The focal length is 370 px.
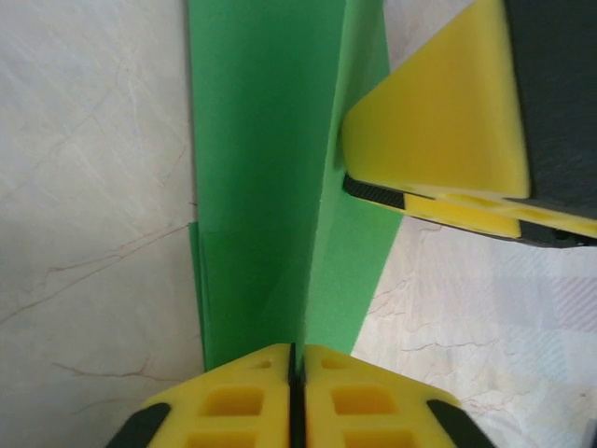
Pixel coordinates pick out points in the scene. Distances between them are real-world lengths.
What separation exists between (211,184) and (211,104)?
0.069 ft

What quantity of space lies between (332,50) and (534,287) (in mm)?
252

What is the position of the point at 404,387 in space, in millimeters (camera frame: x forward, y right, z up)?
(67, 21, -30)

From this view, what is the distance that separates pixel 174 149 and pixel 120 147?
1.2 cm

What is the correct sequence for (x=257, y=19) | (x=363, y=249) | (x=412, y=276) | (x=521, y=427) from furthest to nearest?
(x=521, y=427)
(x=412, y=276)
(x=363, y=249)
(x=257, y=19)

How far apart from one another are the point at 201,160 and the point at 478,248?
176mm

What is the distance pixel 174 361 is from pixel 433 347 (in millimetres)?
121

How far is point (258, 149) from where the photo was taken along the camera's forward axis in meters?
0.101

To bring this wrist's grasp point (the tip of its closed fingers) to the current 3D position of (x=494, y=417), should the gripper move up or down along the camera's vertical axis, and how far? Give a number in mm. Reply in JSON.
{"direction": "down", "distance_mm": 71}

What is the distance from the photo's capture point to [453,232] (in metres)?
0.187

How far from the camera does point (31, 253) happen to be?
0.065m

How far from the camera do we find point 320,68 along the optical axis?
118 millimetres

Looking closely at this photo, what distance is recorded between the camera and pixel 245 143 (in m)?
0.099

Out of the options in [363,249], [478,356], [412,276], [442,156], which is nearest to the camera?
[442,156]

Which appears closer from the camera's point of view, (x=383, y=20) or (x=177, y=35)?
(x=177, y=35)

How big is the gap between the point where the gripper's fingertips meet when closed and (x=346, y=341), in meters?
0.034

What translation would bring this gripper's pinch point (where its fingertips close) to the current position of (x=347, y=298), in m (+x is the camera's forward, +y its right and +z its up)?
(0.032, 0.018, 0.010)

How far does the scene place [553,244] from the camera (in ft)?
0.404

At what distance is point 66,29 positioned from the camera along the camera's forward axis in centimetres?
7.3

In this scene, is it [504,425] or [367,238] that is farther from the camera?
[504,425]

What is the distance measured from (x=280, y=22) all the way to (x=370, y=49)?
0.055 m

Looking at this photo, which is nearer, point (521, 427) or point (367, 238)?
point (367, 238)

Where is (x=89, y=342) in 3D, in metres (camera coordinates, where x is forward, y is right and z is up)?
(0.070, -0.039, -0.023)

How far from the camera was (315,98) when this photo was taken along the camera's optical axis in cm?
11.5

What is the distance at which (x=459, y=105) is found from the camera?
61 millimetres

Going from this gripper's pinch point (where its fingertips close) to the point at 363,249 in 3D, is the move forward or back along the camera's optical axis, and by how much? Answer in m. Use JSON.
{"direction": "forward", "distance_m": 0.040}

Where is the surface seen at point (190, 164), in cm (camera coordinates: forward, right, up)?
(8.9, -2.5, 1.5)
